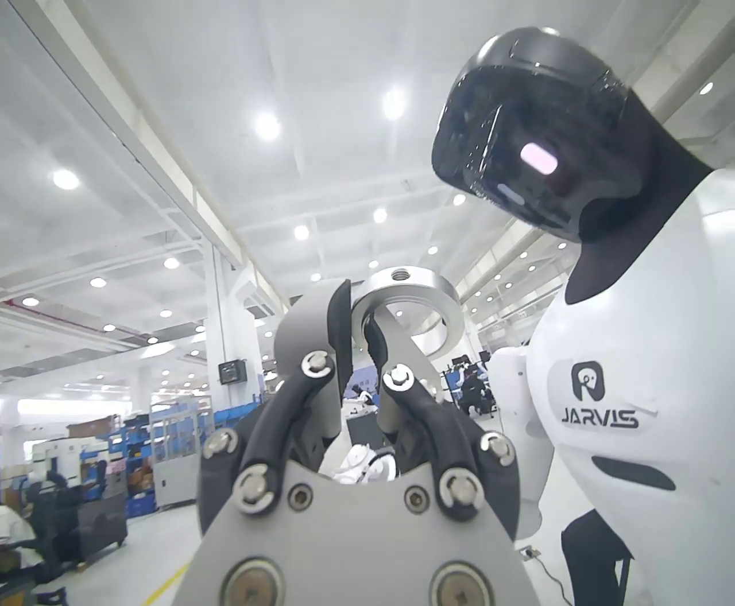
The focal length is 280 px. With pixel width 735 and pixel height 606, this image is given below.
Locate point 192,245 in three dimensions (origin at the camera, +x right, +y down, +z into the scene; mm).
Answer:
(-3477, -1285, 5655)

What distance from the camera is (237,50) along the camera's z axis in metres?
3.086

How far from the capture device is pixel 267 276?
24.054 feet

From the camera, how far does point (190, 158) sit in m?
4.193

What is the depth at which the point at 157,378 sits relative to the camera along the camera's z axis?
22.491 ft

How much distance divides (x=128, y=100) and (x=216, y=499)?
4.954 metres

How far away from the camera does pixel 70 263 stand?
4934 millimetres

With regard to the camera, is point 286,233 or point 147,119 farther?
point 286,233

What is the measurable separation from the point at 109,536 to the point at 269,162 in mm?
5813

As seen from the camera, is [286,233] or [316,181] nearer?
[316,181]

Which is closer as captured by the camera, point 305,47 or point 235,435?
point 235,435

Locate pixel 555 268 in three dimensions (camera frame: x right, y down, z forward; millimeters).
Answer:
(5209, -1026, 7065)

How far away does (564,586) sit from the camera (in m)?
1.243

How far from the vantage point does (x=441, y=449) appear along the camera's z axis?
6.7 centimetres

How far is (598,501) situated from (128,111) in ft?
16.223

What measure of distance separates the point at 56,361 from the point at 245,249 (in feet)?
18.139

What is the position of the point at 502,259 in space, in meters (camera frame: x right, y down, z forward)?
(3.943, -1.293, 7.393)

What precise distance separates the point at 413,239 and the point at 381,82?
149.21 inches

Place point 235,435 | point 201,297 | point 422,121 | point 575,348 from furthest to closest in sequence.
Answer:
point 201,297, point 422,121, point 575,348, point 235,435

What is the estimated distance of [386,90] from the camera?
385.8cm

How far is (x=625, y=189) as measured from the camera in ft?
0.756

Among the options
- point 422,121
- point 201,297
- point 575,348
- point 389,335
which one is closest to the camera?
point 389,335

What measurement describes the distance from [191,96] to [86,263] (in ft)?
13.155
